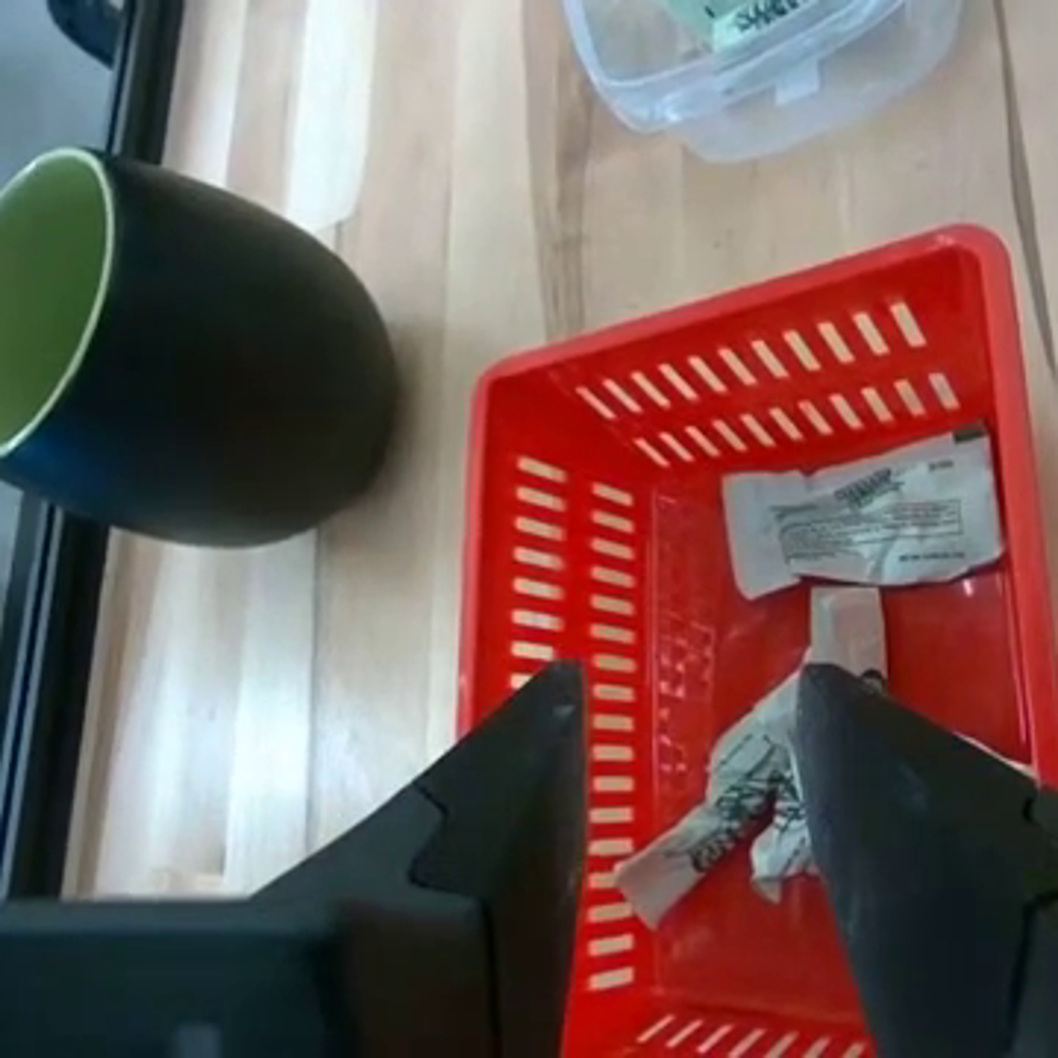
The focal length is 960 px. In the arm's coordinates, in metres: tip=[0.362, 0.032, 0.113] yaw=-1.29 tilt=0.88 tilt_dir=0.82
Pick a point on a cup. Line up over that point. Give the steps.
Cup: at (166, 380)
Going straight down, the gripper lands at: (938, 794)
Gap right in the image ~ -0.148 m
Gap up in the image ~ 0.100 m
Image right, in the arm's axes = (cos(yaw), sin(yaw)) = (cos(-1.29), sin(-1.29)) = (0.277, -0.961)
Image up, in the arm's axes = (-sin(yaw), cos(yaw)) = (0.961, 0.277)
Move = gap right * image right + gap up * image up = -0.148 * (0.277, -0.961) + 0.100 * (0.961, 0.277) = (0.055, 0.170) m
New position = tip + move = (0.362, 0.032) + (0.055, 0.170) = (0.417, 0.202) m
Distance to move = sqrt(0.055**2 + 0.170**2) = 0.179 m
Already lined up (within 0.02 m)? 0.179 >= 0.02, so no
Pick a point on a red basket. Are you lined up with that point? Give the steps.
Red basket: at (850, 357)
Going straight down, the gripper lands at: (938, 794)
Gap right in the image ~ 0.004 m
Gap up in the image ~ 0.080 m
Image right, in the arm's axes = (cos(yaw), sin(yaw)) = (cos(-1.29), sin(-1.29)) = (0.277, -0.961)
Image up, in the arm's axes = (-sin(yaw), cos(yaw)) = (0.961, 0.277)
Move = gap right * image right + gap up * image up = 0.004 * (0.277, -0.961) + 0.080 * (0.961, 0.277) = (0.078, 0.018) m
New position = tip + move = (0.362, 0.032) + (0.078, 0.018) = (0.440, 0.050) m
Distance to move = sqrt(0.078**2 + 0.018**2) = 0.080 m
Lined up (within 0.02 m)? 0.080 >= 0.02, so no
